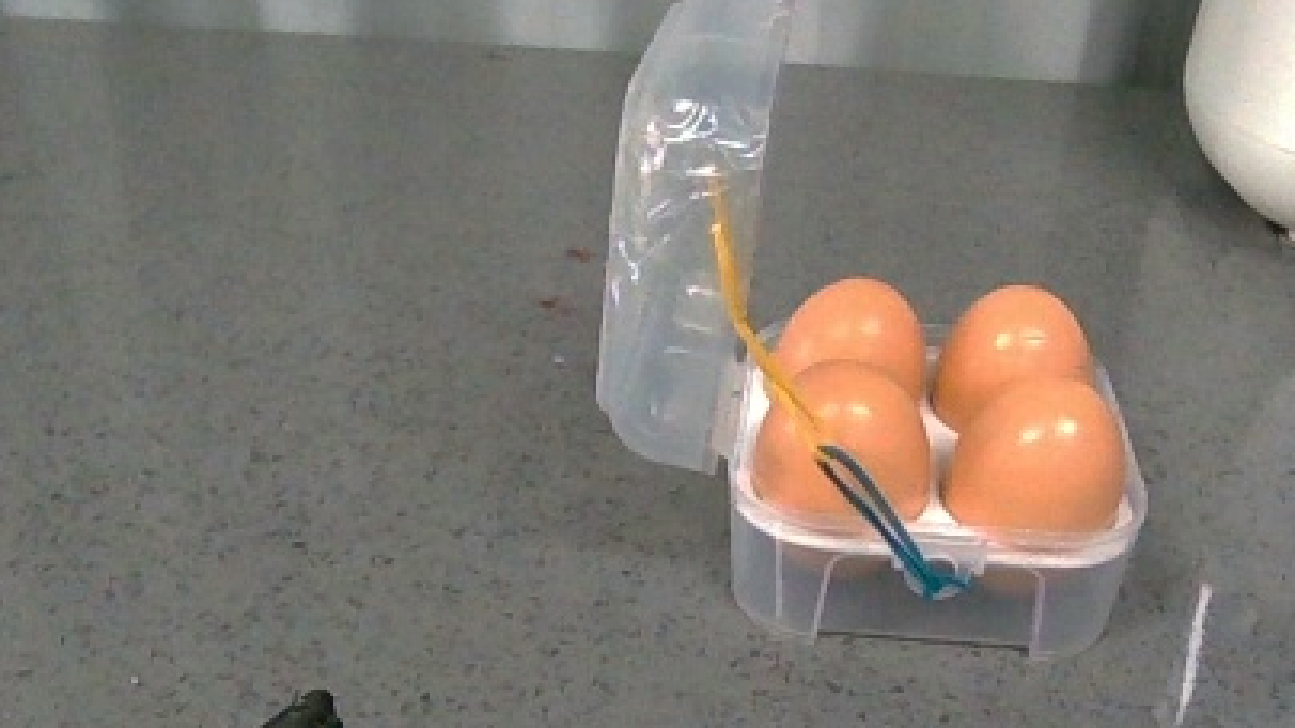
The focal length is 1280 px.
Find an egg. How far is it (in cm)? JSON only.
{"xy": [1017, 338], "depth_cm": 33.1}
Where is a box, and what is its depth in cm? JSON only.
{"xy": [681, 396], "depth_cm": 29.4}
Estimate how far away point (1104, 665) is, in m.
0.312
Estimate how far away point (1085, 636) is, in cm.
31.4
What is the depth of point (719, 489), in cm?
36.6
